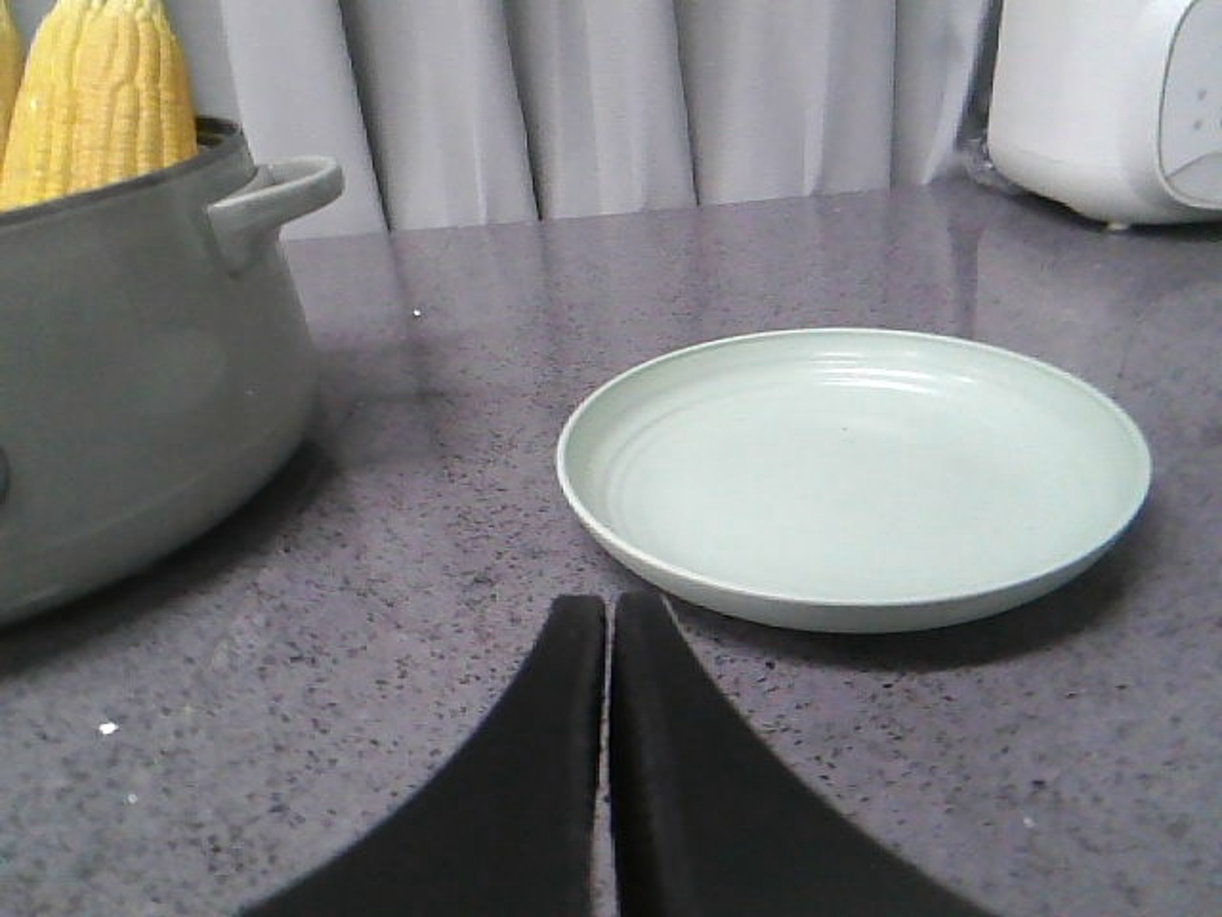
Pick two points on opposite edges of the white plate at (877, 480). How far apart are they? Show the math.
Real size ≈ 18.4 cm
Edge pixels: (560, 480), (1148, 480)
Apparent size = 1148 − 560 = 588 px
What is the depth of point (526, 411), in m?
0.45
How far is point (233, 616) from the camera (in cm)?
32.5
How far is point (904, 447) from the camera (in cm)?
36.5
